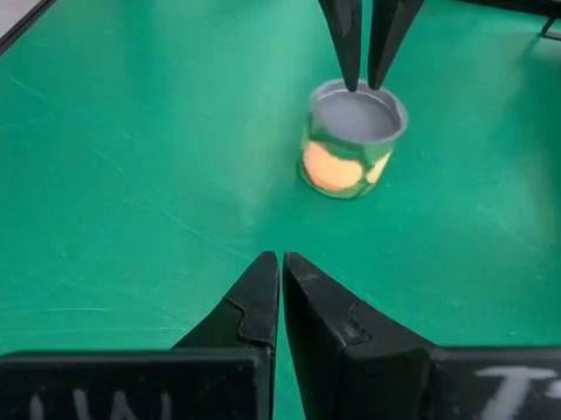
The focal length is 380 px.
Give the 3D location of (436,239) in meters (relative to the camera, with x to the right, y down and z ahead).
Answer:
(0.105, 0.020, 0.267)

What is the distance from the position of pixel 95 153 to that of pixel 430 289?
0.827 ft

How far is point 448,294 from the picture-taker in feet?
0.80

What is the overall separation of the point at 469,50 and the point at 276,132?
0.24 m

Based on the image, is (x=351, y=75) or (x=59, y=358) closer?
(x=59, y=358)

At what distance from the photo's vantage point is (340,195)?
274 mm

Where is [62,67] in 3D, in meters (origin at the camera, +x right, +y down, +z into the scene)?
(-0.197, -0.130, 0.328)

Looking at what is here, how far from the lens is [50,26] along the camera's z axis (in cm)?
36.1

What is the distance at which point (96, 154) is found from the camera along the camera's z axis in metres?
0.28

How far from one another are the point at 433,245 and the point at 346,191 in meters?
0.07

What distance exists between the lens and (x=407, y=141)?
0.32 meters

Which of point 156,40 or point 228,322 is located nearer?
point 228,322

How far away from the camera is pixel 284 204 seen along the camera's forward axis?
0.884ft

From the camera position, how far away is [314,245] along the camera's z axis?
25.3 centimetres

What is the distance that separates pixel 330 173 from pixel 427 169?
91 mm

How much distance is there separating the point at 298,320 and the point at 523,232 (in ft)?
0.84

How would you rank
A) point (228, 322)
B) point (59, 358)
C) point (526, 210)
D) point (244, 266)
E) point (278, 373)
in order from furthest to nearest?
point (526, 210) > point (244, 266) > point (278, 373) > point (228, 322) > point (59, 358)

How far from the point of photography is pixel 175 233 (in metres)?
0.25

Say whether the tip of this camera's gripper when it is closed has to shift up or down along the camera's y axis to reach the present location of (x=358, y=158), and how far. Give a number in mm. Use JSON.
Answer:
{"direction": "up", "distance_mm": 51}

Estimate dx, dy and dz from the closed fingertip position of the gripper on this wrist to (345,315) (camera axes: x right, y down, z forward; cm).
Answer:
(1.0, 0.1, -3.9)

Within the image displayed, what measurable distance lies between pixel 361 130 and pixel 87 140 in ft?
0.67

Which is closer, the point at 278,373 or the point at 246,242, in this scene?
the point at 278,373

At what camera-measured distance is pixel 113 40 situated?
0.36 metres

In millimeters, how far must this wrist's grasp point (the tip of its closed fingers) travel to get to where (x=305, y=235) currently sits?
148

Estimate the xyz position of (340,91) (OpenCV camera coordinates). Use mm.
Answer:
(39, -79, 256)

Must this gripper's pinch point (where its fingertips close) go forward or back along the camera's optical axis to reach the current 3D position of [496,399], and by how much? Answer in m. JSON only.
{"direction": "back", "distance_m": 0.072}

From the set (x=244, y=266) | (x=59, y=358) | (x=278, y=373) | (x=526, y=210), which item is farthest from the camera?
(x=526, y=210)
